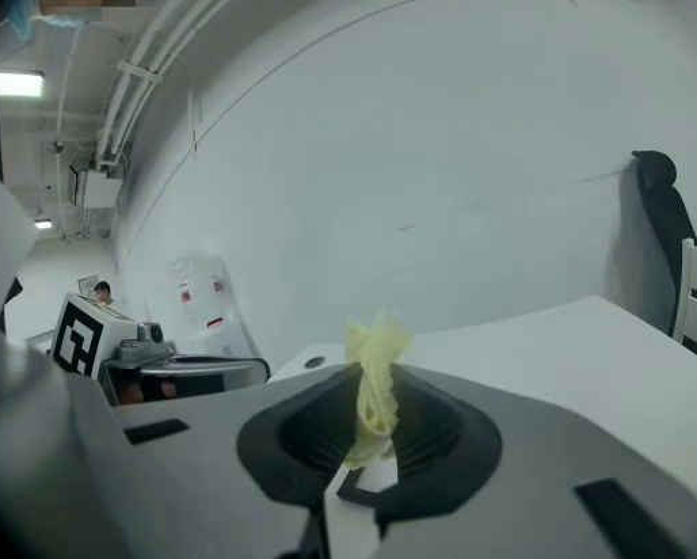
Checking: how far is pixel (509, 196) from my camera right now? -> approximately 53.0 cm
Checking: how far is pixel (286, 128) from my camera right now? -> approximately 83.8 cm
Checking: how far is pixel (406, 395) from my camera right now? -> approximately 9.1 cm
Checking: how far is pixel (358, 286) from my camera right now? -> approximately 86.1 cm
Checking: how far is pixel (336, 152) from my camera right now? -> approximately 76.5 cm
